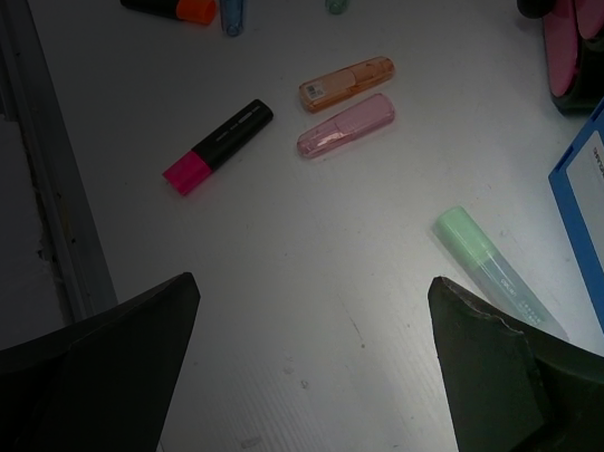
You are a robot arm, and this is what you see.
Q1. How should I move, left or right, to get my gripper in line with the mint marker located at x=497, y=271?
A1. Measured against the claw, the mint marker located at x=497, y=271 lies right.

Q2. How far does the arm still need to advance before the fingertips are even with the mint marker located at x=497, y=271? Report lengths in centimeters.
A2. Along the gripper's pointing direction, the mint marker located at x=497, y=271 lies ahead of the fingertips by 9.0 centimeters.

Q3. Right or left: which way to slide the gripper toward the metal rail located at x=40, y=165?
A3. To reach the metal rail located at x=40, y=165, the hand has to go left.

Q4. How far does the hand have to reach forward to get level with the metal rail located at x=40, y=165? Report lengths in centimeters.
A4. The approach depth from the fingertips to the metal rail located at x=40, y=165 is about 22.8 centimeters.

